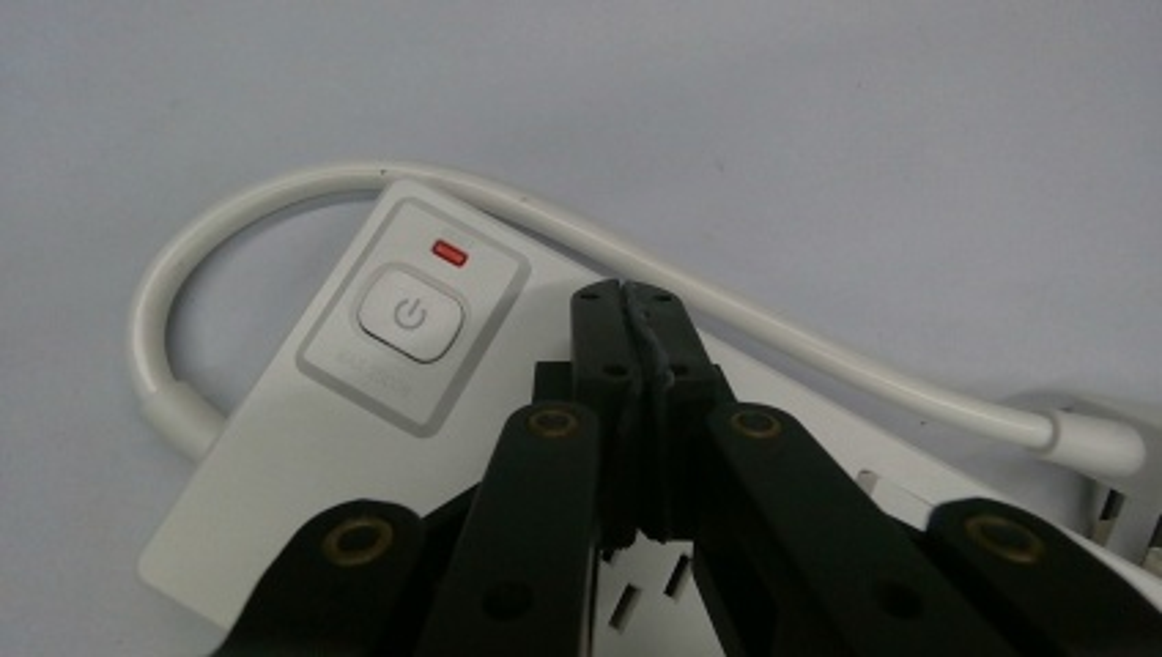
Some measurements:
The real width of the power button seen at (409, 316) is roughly 1.8 centimeters.
